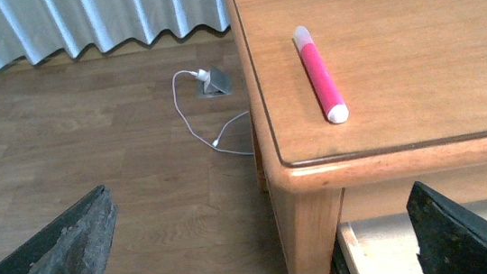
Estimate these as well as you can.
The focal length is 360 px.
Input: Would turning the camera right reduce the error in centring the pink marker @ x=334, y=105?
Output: yes
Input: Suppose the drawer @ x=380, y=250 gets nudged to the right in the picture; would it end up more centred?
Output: no
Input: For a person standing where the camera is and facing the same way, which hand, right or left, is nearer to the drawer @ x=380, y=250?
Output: right
